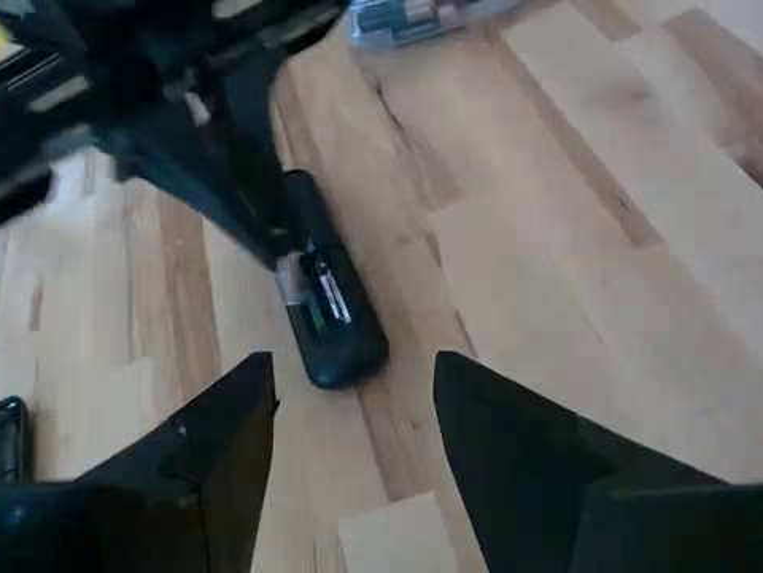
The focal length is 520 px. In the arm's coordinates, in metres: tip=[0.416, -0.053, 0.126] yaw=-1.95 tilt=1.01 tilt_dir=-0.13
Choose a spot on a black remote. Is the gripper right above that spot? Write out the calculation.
Black remote: at (326, 319)
Where the gripper would land: (451, 499)
Error right in the picture ≈ -0.045 m
Error up in the picture ≈ 0.082 m
Picture right, in the arm's axes = (cos(yaw), sin(yaw)) = (cos(-1.95), sin(-1.95)) = (-0.370, -0.929)
Picture up, in the arm's axes = (-sin(yaw), cos(yaw)) = (0.929, -0.370)
Move = error right × picture right + error up × picture up = -0.045 × (-0.370, -0.929) + 0.082 × (0.929, -0.370) = (0.093, 0.011) m
New position = tip + move = (0.416, -0.053) + (0.093, 0.011) = (0.509, -0.042) m
Length of the move = √(0.093² + 0.011²) = 0.094 m
Lined up (within 0.02 m)? 0.094 ≥ 0.02, so no
